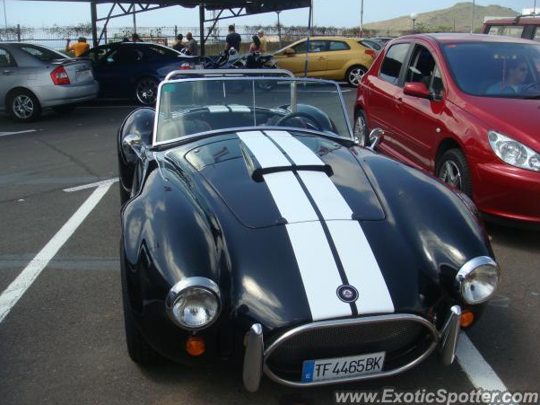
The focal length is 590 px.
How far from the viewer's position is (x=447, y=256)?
9.05 feet

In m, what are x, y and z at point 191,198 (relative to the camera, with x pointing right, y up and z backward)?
(-0.41, 0.02, -3.05)

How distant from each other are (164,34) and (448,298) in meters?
23.6

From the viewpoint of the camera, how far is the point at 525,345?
3.22 m

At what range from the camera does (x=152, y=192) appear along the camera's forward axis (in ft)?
10.4

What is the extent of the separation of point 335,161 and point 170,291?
59.6 inches

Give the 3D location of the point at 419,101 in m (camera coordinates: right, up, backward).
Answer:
(1.45, 0.98, -5.74)

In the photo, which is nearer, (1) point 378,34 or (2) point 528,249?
(2) point 528,249

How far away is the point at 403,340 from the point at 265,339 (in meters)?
0.63

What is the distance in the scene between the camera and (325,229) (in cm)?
280

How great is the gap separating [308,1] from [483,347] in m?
15.3

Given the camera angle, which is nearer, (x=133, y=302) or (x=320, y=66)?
(x=133, y=302)

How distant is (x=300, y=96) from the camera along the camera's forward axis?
4.55 metres

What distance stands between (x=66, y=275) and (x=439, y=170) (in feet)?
10.7

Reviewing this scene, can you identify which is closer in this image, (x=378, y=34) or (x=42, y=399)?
(x=42, y=399)

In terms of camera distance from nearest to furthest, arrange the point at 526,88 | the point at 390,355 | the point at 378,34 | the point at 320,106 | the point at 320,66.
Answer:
1. the point at 390,355
2. the point at 320,106
3. the point at 526,88
4. the point at 320,66
5. the point at 378,34

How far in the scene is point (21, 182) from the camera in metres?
6.84

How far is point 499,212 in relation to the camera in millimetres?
4550

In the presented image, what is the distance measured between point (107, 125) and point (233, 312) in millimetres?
9112

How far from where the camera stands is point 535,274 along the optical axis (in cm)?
417

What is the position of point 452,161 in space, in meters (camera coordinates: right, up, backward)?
(1.56, 0.35, -5.06)

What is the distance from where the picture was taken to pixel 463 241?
112 inches

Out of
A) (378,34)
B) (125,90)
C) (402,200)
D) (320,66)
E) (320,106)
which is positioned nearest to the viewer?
(402,200)
